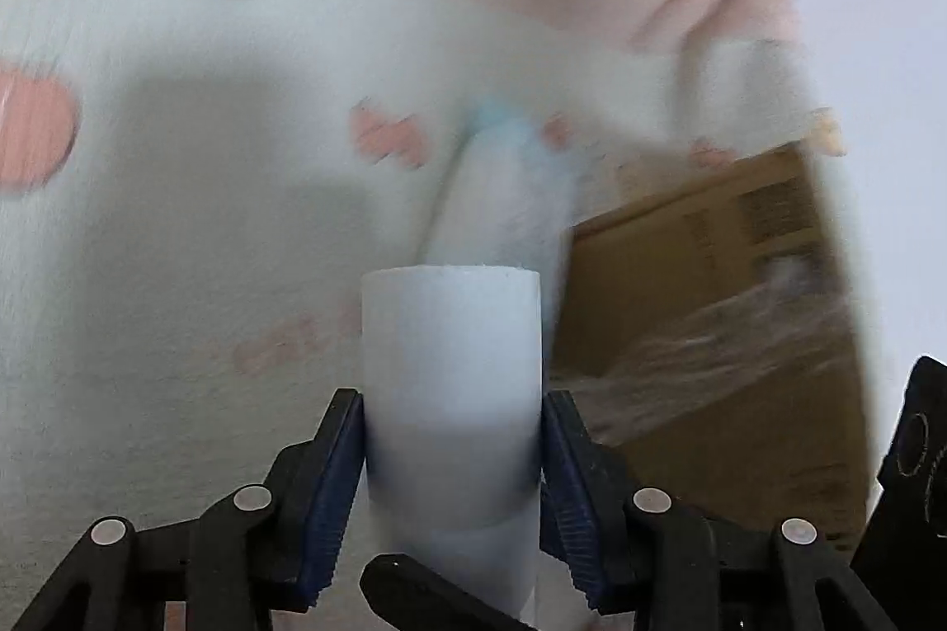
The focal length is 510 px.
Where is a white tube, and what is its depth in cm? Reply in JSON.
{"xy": [449, 341], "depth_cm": 10.0}
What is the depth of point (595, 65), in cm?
50.7
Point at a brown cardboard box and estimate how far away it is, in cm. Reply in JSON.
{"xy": [765, 448], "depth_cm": 22.9}
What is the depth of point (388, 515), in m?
0.11
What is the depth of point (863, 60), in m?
0.46
